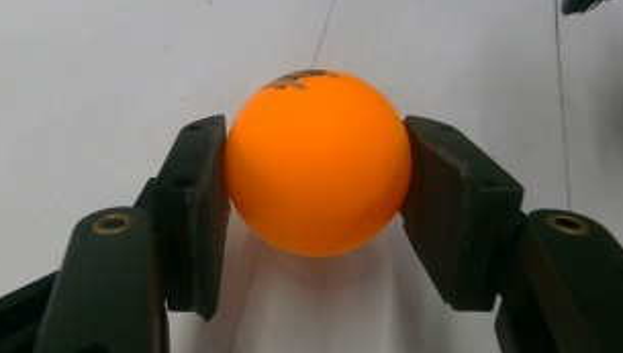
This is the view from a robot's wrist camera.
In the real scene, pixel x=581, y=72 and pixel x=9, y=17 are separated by 21.5 cm, point to point.
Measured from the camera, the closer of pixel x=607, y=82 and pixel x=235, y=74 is pixel x=235, y=74.
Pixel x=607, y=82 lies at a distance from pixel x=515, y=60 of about 3.9 cm.
